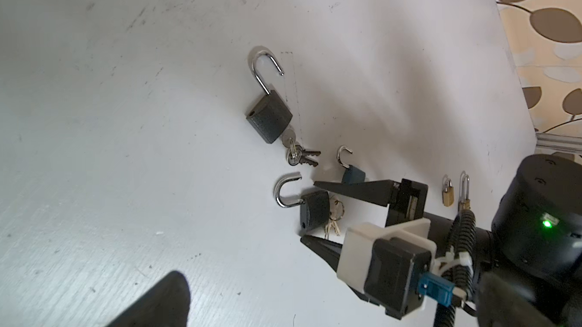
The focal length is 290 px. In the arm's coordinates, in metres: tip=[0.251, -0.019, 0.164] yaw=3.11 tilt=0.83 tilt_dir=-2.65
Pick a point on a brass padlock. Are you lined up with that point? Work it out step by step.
Brass padlock: at (448, 192)
Going straight down, the gripper lands at: (179, 188)
Gap right in the image ≈ 0.401 m
Gap up in the image ≈ -0.085 m
Image right, in the arm's axes = (cos(yaw), sin(yaw)) = (cos(3.11), sin(3.11)) = (-1.000, 0.032)
Image up, in the arm's axes = (-sin(yaw), cos(yaw)) = (-0.032, -1.000)
Move = gap right × image right + gap up × image up = 0.401 × (-1.000, 0.032) + (-0.085) × (-0.032, -1.000) = (-0.398, 0.098) m
New position = tip + move = (0.251, -0.019) + (-0.398, 0.098) = (-0.147, 0.079) m
Distance to move = √((-0.398)² + 0.098²) = 0.410 m
Lined up (within 0.02 m)? 0.410 ≥ 0.02, so no
